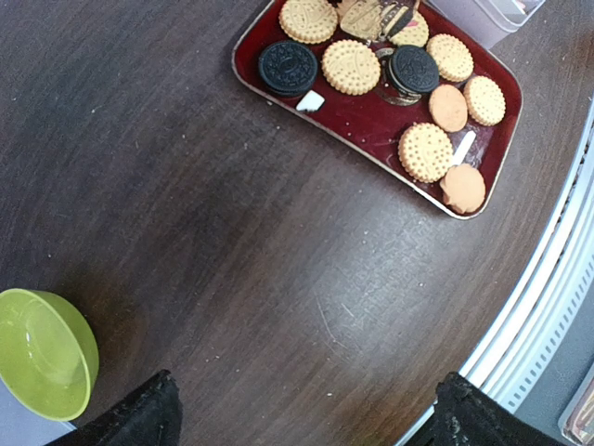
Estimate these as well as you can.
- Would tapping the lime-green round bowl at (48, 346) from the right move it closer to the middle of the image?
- no
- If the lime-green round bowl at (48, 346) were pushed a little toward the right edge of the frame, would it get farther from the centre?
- no
